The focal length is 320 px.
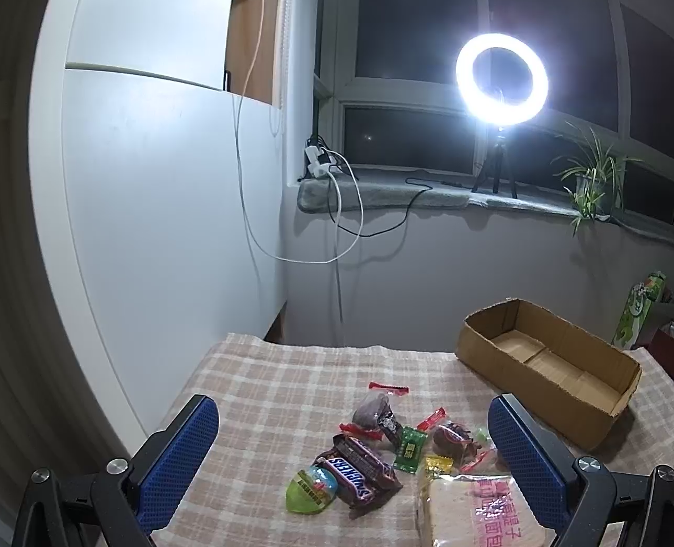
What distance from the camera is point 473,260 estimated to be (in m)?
0.79

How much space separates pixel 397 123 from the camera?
140.3 centimetres

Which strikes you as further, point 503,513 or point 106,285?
point 106,285

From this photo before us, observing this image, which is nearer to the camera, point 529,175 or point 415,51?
point 415,51

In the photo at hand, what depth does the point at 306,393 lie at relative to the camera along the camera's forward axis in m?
0.38

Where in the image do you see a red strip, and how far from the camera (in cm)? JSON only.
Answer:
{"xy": [393, 388], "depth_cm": 34.0}

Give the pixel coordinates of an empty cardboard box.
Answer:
[549,369]

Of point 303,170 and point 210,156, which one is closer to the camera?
point 210,156

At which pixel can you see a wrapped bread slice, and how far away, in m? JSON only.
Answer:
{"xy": [476, 518], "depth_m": 0.179}

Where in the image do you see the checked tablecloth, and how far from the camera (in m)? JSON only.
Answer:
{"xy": [266, 406], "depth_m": 0.353}

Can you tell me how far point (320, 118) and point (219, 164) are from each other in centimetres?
104.8

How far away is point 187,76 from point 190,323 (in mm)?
337

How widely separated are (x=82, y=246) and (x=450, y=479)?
1.240 feet

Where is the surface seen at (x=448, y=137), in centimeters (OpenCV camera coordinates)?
(52.3, -66.7, 139.0)

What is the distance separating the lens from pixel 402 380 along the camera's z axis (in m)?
0.40

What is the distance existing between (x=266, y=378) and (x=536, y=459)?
0.38m

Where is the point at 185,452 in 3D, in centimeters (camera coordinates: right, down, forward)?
(-4.6, 5.1, 7.6)

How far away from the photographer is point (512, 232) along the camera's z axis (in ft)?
2.45

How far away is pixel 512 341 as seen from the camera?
18.25 inches

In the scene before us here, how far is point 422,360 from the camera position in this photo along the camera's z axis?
17.24 inches

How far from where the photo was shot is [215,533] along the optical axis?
0.634 feet

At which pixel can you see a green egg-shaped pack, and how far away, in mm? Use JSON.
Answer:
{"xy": [311, 489], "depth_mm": 234}
